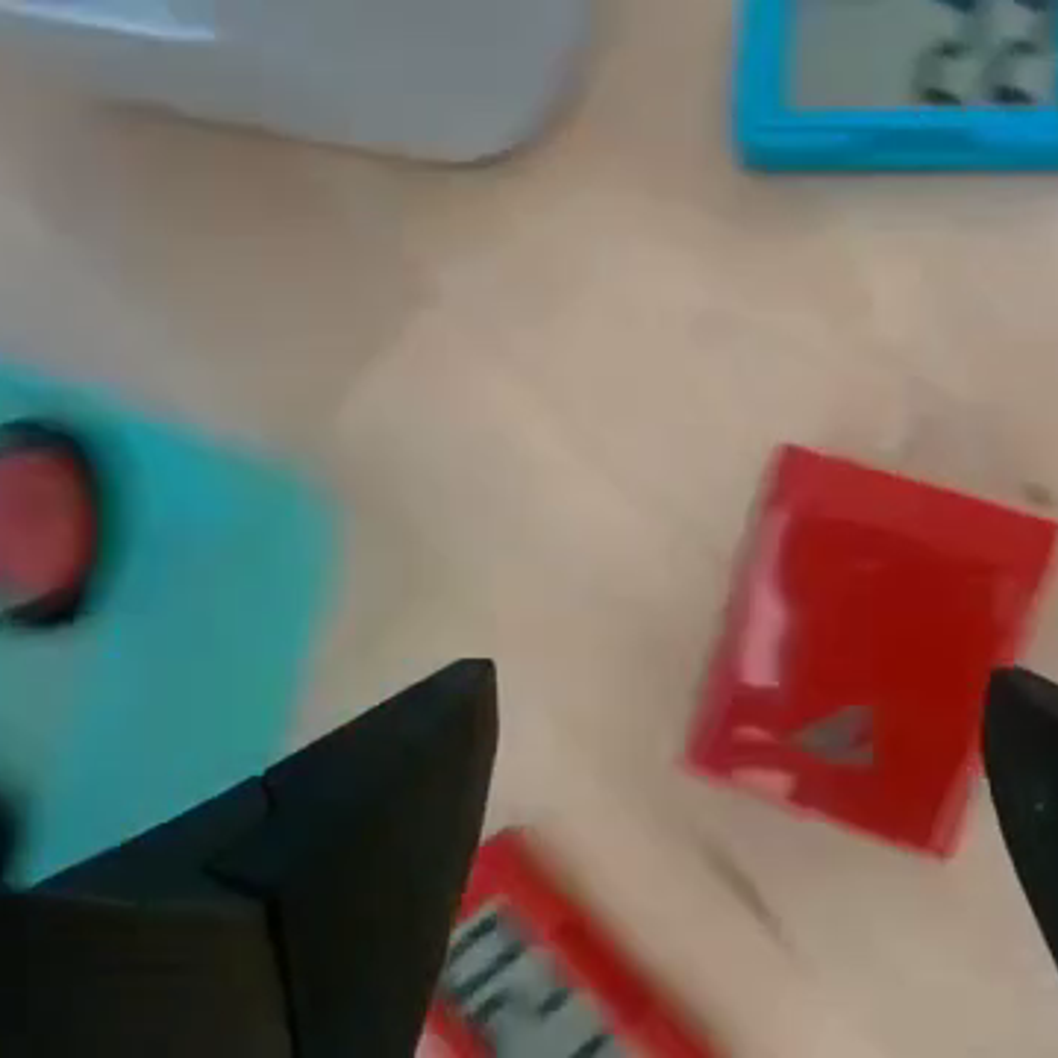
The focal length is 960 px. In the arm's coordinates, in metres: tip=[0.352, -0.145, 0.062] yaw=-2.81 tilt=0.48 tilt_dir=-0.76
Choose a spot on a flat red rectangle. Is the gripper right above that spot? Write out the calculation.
Flat red rectangle: pixel (880, 648)
Going straight down, the gripper lands at: (774, 678)
Error right in the picture: about 0.016 m
Error up in the picture: about 0.005 m
Picture right, in the arm's axes = (cos(yaw), sin(yaw)) = (cos(-2.81), sin(-2.81)) = (-0.946, -0.326)
Picture up, in the arm's axes = (-sin(yaw), cos(yaw)) = (0.326, -0.946)
Move = error right * picture right + error up * picture up = 0.016 * (-0.946, -0.326) + 0.005 * (0.326, -0.946) = (-0.014, -0.010) m
Target = tip + move = (0.352, -0.145) + (-0.014, -0.010) = (0.338, -0.155) m
Length of the move = sqrt((-0.014)^2 + (-0.010)^2) = 0.017 m
Lined up (within 0.02 m)? 0.017 < 0.02, so yes
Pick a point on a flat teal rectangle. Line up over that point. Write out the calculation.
Flat teal rectangle: pixel (204, 603)
Going straight down, the gripper lands at: (774, 678)
Error right in the picture: about -0.123 m
Error up in the picture: about 0.013 m
Picture right, in the arm's axes = (cos(yaw), sin(yaw)) = (cos(-2.81), sin(-2.81)) = (-0.946, -0.326)
Picture up, in the arm's axes = (-sin(yaw), cos(yaw)) = (0.326, -0.946)
Move = error right * picture right + error up * picture up = -0.123 * (-0.946, -0.326) + 0.013 * (0.326, -0.946) = (0.121, 0.028) m
Target = tip + move = (0.352, -0.145) + (0.121, 0.028) = (0.473, -0.117) m
Length of the move = sqrt(0.121^2 + 0.028^2) = 0.124 m
Lined up before the move (within 0.02 m)? 0.124 >= 0.02, so no
